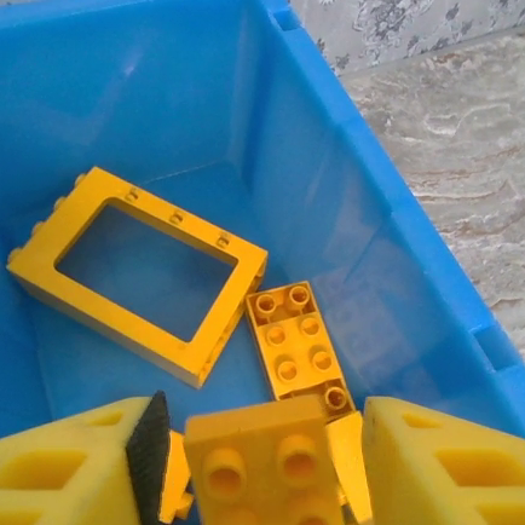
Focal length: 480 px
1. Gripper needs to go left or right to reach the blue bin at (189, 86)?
I'm going with left.
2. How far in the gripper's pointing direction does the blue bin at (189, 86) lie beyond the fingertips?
16.2 centimeters.
